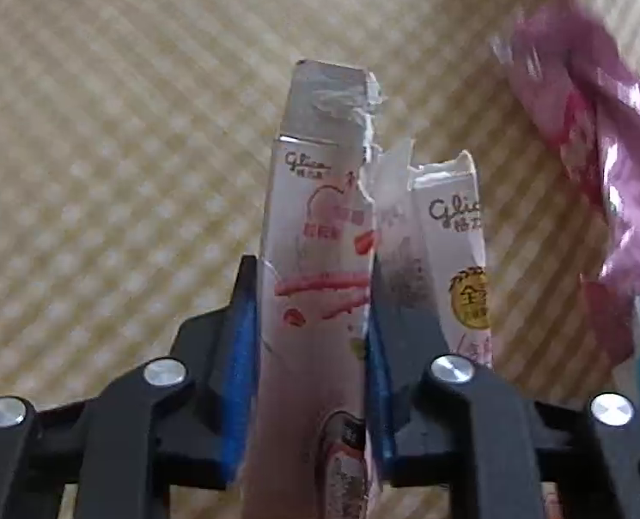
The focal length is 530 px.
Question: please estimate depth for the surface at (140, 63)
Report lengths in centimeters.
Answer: 17.2 cm

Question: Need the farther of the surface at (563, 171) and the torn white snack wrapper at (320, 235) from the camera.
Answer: The surface at (563, 171)

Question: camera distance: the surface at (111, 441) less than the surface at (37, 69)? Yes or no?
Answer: Yes

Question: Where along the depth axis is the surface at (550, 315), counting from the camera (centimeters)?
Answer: 17.8 cm

